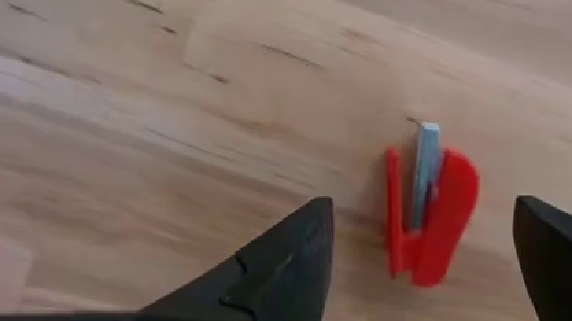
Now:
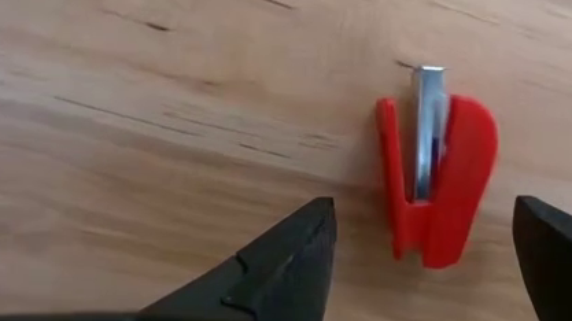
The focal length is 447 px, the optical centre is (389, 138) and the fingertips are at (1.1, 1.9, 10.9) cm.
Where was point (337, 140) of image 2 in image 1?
[351, 176]
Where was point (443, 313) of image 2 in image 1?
out of view
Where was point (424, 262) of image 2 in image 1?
[413, 281]
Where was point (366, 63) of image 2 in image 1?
[379, 116]
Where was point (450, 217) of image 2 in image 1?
[437, 245]
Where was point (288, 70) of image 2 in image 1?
[317, 118]
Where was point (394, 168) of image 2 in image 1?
[395, 201]
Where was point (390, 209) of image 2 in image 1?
[389, 235]
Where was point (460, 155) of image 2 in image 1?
[447, 197]
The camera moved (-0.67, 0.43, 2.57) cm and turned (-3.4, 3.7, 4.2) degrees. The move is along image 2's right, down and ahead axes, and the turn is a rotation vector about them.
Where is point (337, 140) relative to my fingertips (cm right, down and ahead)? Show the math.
Same point in image 1: (351, 176)
Lens distortion: small
Without the rotation = (351, 176) rotated by (3.4, -3.7, -4.2) degrees = (324, 153)
Disparity in x = 324 - 337 = -13 px
Pixels from centre = 324 - 389 = -65 px
Depth = (focal length × move right - pixels from centre × move ahead) / disparity = (447 × (-0.67) - (-65) × 2.57) / (-13) = (-299.49 - (-167.05)) / (-13) = -132.44 / (-13) = 10.2 cm
Right of the camera = (x - centre x) × depth / focal length = (337 - 389) × 10.2 / 447 = -1.2 cm
Down from the camera = (y - centre y) × depth / focal length = (140 - 138) × 10.2 / 447 = 0.0 cm
From the fingertips = (right, down, depth) - fingertips = (-1.2, 0.0, 10.2) - (1.1, 1.9, 10.9) = (-2.3, -1.9, -0.7) cm
Between the fingers? no
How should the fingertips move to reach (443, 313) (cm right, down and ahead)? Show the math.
Same point in image 1: out of view, so can't triangulate
Depth ≈ 11.9 cm
Right of the camera = (x - centre x) × depth / focal length = (443 - 389) × 11.9 / 447 = 1.4 cm
Down from the camera = (y - centre y) × depth / focal length = (313 - 138) × 11.9 / 447 = 4.7 cm
From the fingertips = (right, down, depth) - fingertips = (1.4, 4.7, 11.9) - (1.1, 1.9, 10.9) = (0.3, 2.8, 1.0) cm
Between the fingers? no
